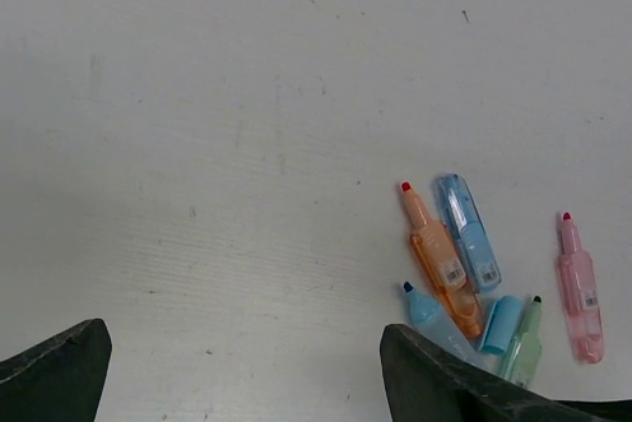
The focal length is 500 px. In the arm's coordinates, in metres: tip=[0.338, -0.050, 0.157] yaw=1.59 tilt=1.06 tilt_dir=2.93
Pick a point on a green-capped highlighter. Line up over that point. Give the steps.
Green-capped highlighter: pixel (517, 367)
Spot straight below the gripper: (160, 337)
Offset right in the picture ≈ 0.251 m
Offset up in the picture ≈ -0.021 m
Picture right, in the arm's axes = (cos(yaw), sin(yaw)) = (cos(1.59), sin(1.59)) = (-0.019, 1.000)
Picture up, in the arm's axes = (-sin(yaw), cos(yaw)) = (-1.000, -0.019)
Move = offset right * picture right + offset up * picture up = 0.251 * (-0.019, 1.000) + (-0.021) * (-1.000, -0.019) = (0.016, 0.251) m
Target = tip + move = (0.338, -0.050) + (0.016, 0.251) = (0.354, 0.201) m
Length of the move = sqrt(0.016^2 + 0.251^2) = 0.252 m
Lined up before moving (within 0.02 m)? 0.252 >= 0.02, so no
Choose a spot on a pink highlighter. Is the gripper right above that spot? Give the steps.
Pink highlighter: pixel (574, 265)
Spot straight below the gripper: (160, 337)
Offset right in the picture ≈ 0.303 m
Offset up in the picture ≈ 0.054 m
Picture right, in the arm's axes = (cos(yaw), sin(yaw)) = (cos(1.59), sin(1.59)) = (-0.019, 1.000)
Picture up, in the arm's axes = (-sin(yaw), cos(yaw)) = (-1.000, -0.019)
Move = offset right * picture right + offset up * picture up = 0.303 * (-0.019, 1.000) + 0.054 * (-1.000, -0.019) = (-0.060, 0.302) m
Target = tip + move = (0.338, -0.050) + (-0.060, 0.302) = (0.278, 0.252) m
Length of the move = sqrt((-0.060)^2 + 0.302^2) = 0.308 m
Lined up (within 0.02 m)? 0.308 >= 0.02, so no
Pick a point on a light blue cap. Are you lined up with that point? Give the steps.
Light blue cap: pixel (503, 316)
Spot straight below the gripper: (160, 337)
Offset right in the picture ≈ 0.228 m
Offset up in the picture ≈ 0.015 m
Picture right, in the arm's axes = (cos(yaw), sin(yaw)) = (cos(1.59), sin(1.59)) = (-0.019, 1.000)
Picture up, in the arm's axes = (-sin(yaw), cos(yaw)) = (-1.000, -0.019)
Move = offset right * picture right + offset up * picture up = 0.228 * (-0.019, 1.000) + 0.015 * (-1.000, -0.019) = (-0.019, 0.228) m
Target = tip + move = (0.338, -0.050) + (-0.019, 0.228) = (0.319, 0.178) m
Length of the move = sqrt((-0.019)^2 + 0.228^2) = 0.229 m
Lined up (within 0.02 m)? 0.229 >= 0.02, so no
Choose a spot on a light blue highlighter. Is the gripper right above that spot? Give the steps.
Light blue highlighter: pixel (458, 209)
Spot straight below the gripper: (160, 337)
Offset right in the picture ≈ 0.196 m
Offset up in the picture ≈ 0.086 m
Picture right, in the arm's axes = (cos(yaw), sin(yaw)) = (cos(1.59), sin(1.59)) = (-0.019, 1.000)
Picture up, in the arm's axes = (-sin(yaw), cos(yaw)) = (-1.000, -0.019)
Move = offset right * picture right + offset up * picture up = 0.196 * (-0.019, 1.000) + 0.086 * (-1.000, -0.019) = (-0.090, 0.194) m
Target = tip + move = (0.338, -0.050) + (-0.090, 0.194) = (0.248, 0.144) m
Length of the move = sqrt((-0.090)^2 + 0.194^2) = 0.214 m
Lined up (within 0.02 m)? 0.214 >= 0.02, so no
